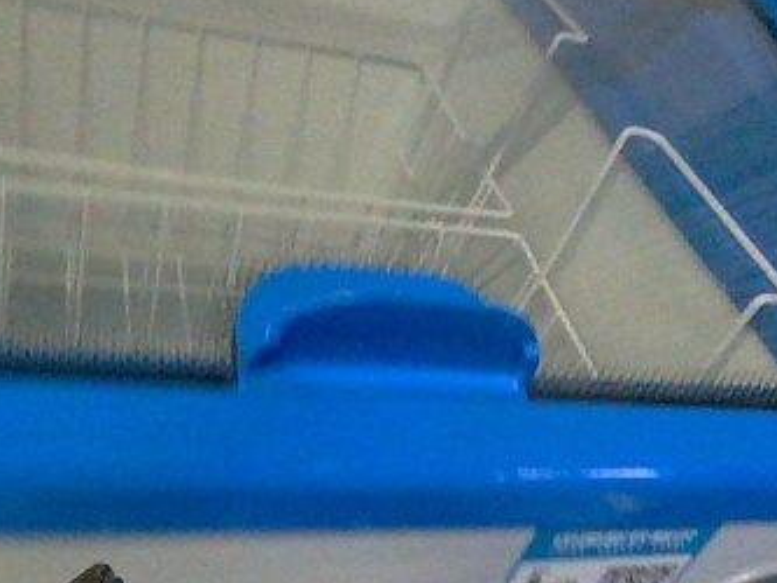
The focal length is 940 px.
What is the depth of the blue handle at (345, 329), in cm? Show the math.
Physical size: about 7.9 cm
Edge pixels: (236, 324), (537, 339)
Apparent size = sqrt((537 - 236)^2 + (339 - 324)^2) = 301 px
Depth = focal length * physical size / apparent size = 940 * 7.9 / 301 = 24.7 cm
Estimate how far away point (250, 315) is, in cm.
22.6
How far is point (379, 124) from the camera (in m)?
0.734
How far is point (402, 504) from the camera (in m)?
0.225
